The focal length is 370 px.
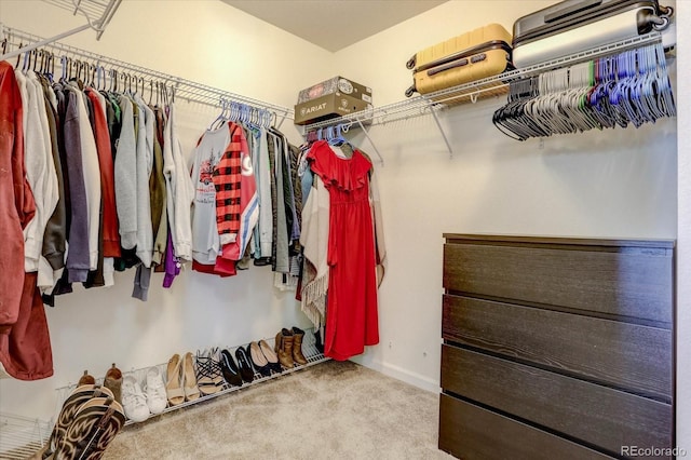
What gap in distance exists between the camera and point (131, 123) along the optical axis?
5.42 ft

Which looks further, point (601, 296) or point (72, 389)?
point (72, 389)

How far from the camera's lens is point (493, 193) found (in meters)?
2.09

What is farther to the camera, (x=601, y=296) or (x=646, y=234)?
(x=646, y=234)

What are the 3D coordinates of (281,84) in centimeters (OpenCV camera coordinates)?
(-47, -107, 273)

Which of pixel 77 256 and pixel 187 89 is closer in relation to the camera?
pixel 77 256

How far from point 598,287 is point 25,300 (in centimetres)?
206

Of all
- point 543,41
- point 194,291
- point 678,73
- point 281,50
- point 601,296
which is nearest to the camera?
point 678,73

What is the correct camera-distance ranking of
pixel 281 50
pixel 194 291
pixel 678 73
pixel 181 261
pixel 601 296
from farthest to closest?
pixel 281 50 > pixel 194 291 > pixel 181 261 > pixel 601 296 > pixel 678 73

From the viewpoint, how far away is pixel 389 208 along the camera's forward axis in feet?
8.61

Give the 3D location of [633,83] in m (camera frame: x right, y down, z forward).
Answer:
(1.01, -0.51, 1.30)

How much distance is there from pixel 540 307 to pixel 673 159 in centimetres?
85

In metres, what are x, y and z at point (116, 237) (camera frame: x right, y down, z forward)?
(-0.98, 0.03, 1.58)

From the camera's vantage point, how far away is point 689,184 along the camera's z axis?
3.38ft

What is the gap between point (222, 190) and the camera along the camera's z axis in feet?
6.46

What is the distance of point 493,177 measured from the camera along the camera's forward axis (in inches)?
82.3

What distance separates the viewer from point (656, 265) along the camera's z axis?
3.90ft

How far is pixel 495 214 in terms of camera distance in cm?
208

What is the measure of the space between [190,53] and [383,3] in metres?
1.24

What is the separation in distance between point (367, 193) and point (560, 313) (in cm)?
143

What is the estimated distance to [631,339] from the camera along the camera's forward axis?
1228 millimetres

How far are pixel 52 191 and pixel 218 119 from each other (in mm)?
1025

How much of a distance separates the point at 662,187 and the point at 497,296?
0.84 m
